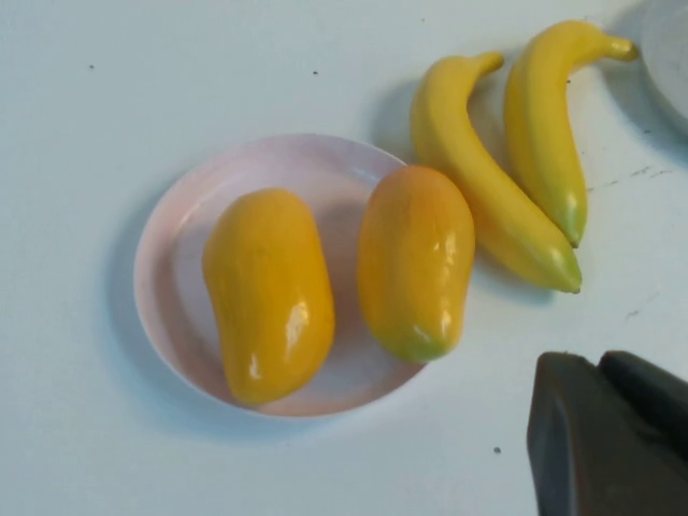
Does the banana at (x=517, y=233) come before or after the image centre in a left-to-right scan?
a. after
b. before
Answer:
a. after
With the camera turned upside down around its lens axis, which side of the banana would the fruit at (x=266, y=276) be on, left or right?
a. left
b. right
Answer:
b. right
